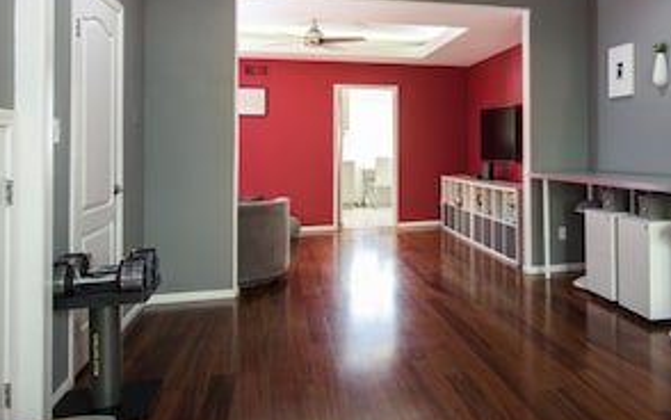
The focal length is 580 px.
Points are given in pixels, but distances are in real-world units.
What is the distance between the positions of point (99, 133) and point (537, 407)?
2.79 metres

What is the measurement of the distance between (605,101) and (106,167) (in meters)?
3.90

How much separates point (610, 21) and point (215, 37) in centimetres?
329

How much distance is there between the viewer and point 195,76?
4.65m

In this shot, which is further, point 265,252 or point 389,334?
point 265,252

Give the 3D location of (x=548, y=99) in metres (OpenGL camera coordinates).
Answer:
(1.98, 1.02, -4.97)

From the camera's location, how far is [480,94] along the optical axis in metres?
8.06

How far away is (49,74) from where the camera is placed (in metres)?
2.49

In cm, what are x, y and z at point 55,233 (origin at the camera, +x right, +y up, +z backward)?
(-122, -9, -297)

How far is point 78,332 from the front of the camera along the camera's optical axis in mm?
3455

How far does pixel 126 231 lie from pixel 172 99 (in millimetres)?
1082

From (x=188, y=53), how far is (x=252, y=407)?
2875 millimetres

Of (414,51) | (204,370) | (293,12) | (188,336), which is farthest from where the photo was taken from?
(414,51)

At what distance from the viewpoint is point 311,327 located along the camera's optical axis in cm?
390

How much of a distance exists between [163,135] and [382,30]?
144 inches

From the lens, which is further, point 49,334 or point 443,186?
point 443,186

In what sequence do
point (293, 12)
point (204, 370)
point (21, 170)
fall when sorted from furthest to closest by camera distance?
1. point (293, 12)
2. point (204, 370)
3. point (21, 170)

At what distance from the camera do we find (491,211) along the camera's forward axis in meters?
6.01

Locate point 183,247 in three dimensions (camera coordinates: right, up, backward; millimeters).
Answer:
(-1075, -262, -4730)

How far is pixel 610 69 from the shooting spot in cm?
461

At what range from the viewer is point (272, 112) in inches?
329

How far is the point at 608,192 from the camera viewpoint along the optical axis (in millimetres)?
4226

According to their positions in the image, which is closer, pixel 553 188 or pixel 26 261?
pixel 26 261
